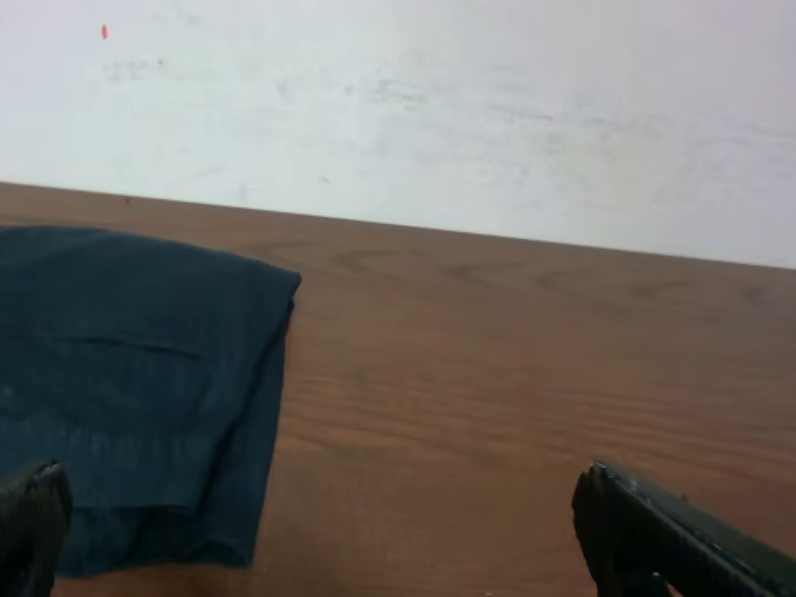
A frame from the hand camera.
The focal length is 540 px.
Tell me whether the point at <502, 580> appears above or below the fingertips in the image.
below
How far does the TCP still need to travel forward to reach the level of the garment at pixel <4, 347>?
approx. 18.0 centimeters
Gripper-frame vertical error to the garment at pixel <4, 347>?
down 8.0 centimeters
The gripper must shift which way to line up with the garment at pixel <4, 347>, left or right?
left
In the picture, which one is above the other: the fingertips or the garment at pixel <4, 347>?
the garment at pixel <4, 347>
